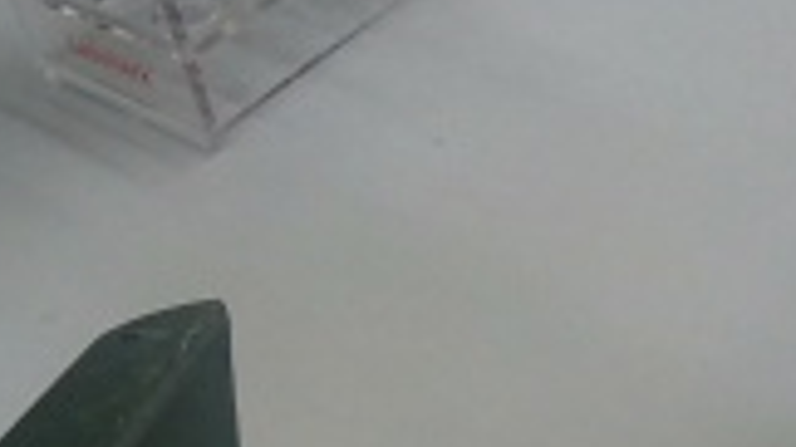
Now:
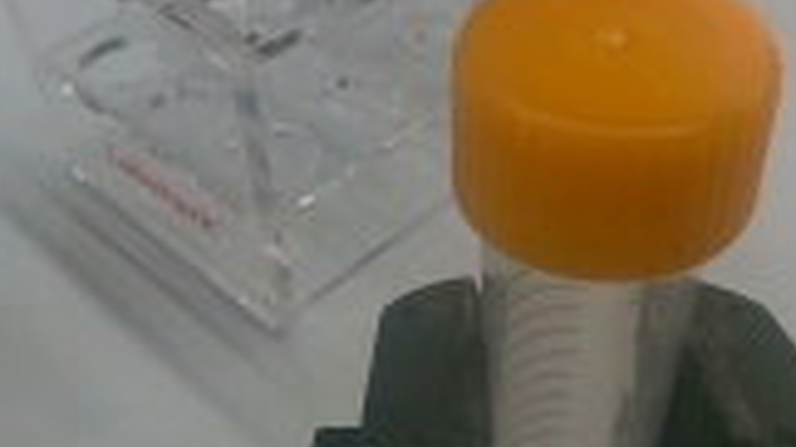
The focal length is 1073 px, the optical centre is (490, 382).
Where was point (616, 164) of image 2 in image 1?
moved
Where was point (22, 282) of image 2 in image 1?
[13, 147]
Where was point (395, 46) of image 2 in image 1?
out of view
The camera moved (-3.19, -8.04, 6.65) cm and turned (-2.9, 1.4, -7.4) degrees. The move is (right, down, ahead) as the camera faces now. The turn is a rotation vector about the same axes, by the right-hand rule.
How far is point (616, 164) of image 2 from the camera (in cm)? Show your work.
Match in image 1: it moved, so can't triangulate
Depth by eye ≈ 6.0 cm
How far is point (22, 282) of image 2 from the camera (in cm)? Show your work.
Match in image 1: (13, 147)
Lens distortion: small
Corrected for the turn = (13, 147) rotated by (2.9, -1.4, 7.4) degrees = (13, 24)
Parallax in y = 24 - 282 = -258 px
Pixels from centre = 24 - 382 = -358 px
Depth = (focal length × move down - pixels from centre × move ahead) / parallax = (1073 × (-8.04) - (-358) × 6.65) / (-258) = (-8626.92 - (-2380.7)) / (-258) = -6246.22 / (-258) = 24.2 cm
